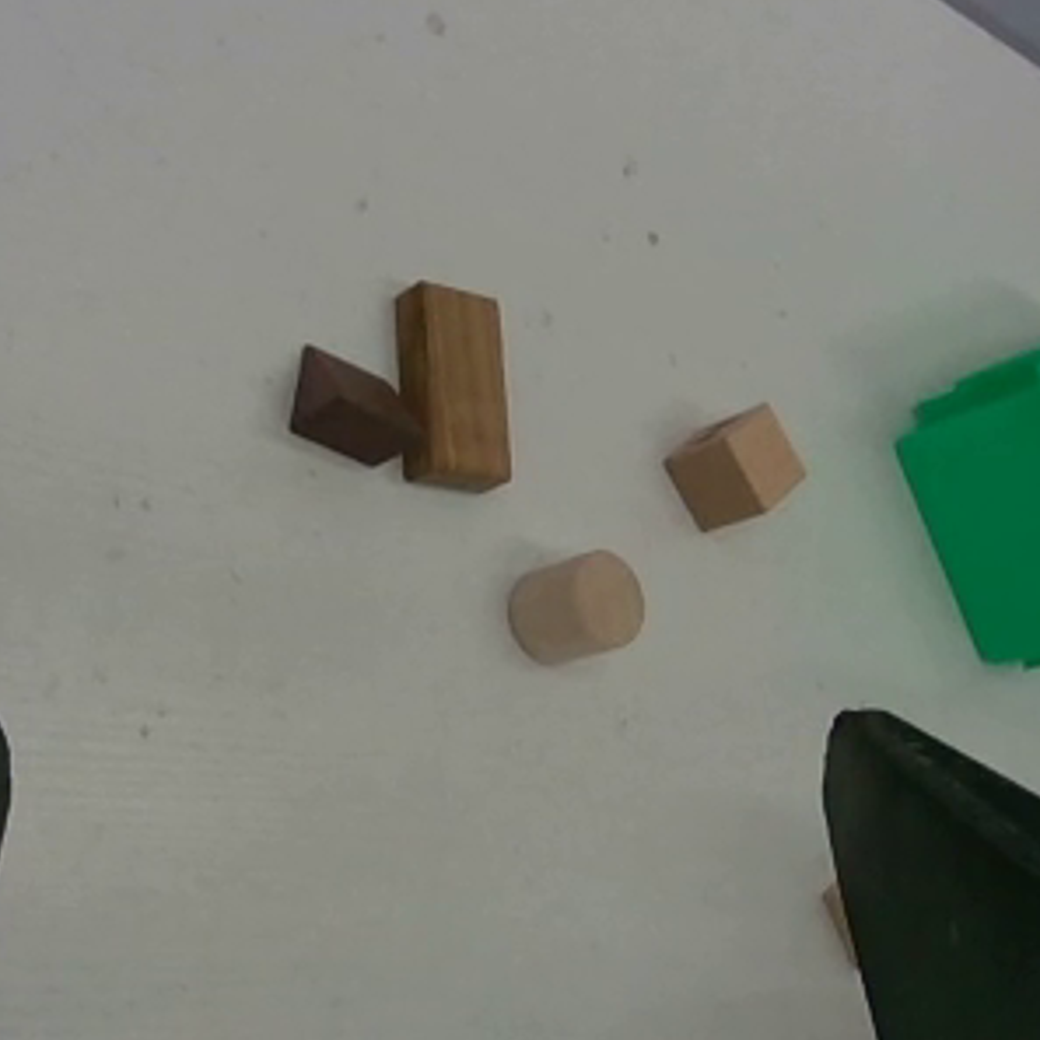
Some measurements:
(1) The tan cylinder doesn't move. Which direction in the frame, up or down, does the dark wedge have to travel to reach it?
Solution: down
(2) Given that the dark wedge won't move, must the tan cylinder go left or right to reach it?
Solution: left
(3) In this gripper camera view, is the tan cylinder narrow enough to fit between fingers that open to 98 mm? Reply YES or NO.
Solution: YES
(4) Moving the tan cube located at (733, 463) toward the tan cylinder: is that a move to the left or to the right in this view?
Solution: left
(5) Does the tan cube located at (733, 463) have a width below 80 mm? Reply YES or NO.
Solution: YES
